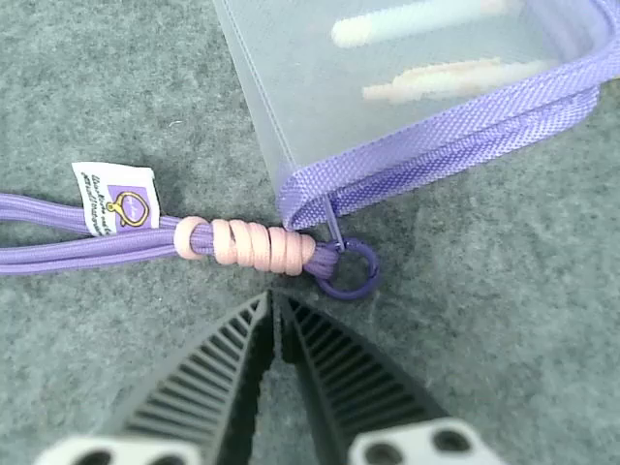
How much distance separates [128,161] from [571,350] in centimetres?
17.6

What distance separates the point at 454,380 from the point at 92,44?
0.196 meters

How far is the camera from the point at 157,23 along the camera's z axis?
189mm

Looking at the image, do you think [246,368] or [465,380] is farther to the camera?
[465,380]

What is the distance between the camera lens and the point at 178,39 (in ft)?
0.614

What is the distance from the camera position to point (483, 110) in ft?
0.467

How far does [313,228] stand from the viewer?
6.39 inches

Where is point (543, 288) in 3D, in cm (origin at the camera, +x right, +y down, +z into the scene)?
(8.4, 2.0, 15.8)

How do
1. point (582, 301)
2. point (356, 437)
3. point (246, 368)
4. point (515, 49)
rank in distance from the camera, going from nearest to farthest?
1. point (356, 437)
2. point (246, 368)
3. point (582, 301)
4. point (515, 49)

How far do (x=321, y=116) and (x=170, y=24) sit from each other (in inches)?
3.08

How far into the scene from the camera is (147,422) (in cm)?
7.9

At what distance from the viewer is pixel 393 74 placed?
18.2 centimetres

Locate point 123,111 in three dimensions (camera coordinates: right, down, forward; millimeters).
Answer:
(-75, -49, 177)

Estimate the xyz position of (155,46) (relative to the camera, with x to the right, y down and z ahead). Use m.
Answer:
(-0.065, -0.079, 0.186)

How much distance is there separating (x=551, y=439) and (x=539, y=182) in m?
0.091

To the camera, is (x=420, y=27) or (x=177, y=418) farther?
(x=420, y=27)

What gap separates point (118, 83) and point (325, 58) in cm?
8.6

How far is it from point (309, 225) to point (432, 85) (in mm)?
81

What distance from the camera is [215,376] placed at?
9.3 centimetres

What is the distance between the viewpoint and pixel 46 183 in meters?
0.168

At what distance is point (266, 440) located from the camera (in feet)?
0.468

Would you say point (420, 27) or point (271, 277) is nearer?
point (271, 277)

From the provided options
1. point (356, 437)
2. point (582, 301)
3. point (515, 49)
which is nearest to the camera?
point (356, 437)
